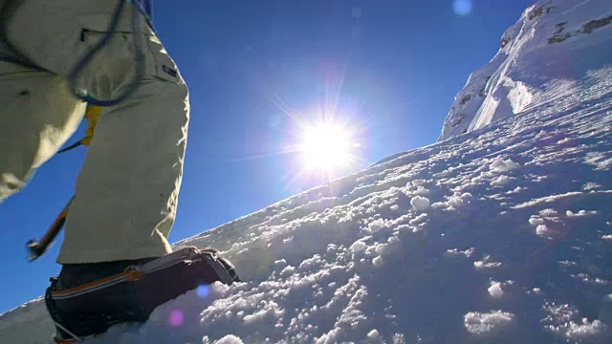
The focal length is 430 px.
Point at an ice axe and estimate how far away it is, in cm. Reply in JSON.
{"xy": [48, 237], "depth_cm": 99.1}
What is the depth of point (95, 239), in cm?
79.7
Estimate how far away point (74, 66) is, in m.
0.880
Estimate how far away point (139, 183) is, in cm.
83.1
